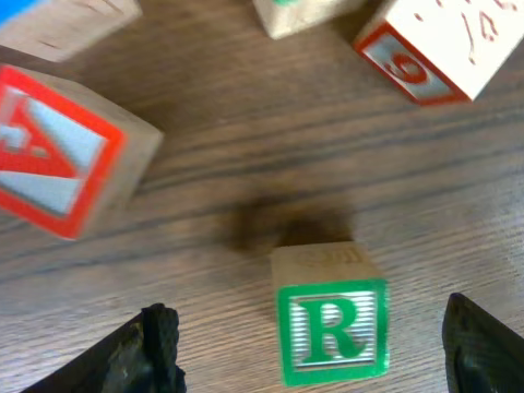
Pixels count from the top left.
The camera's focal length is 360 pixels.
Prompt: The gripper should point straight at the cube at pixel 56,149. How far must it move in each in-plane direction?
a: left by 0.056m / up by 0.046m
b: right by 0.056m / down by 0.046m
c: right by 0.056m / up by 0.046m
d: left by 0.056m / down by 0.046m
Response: a

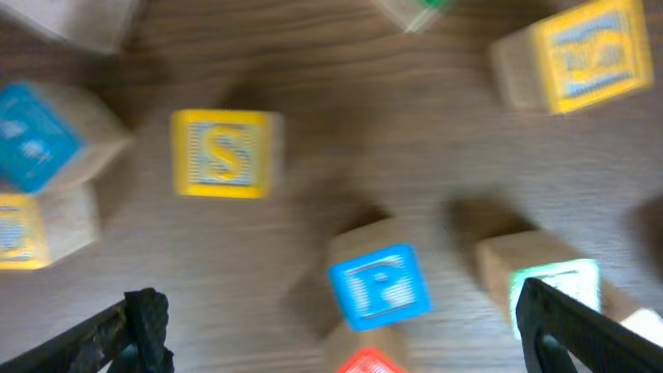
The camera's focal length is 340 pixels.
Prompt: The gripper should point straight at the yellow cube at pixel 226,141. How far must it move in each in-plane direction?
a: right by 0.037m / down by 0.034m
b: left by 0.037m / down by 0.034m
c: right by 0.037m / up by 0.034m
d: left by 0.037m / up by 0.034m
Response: d

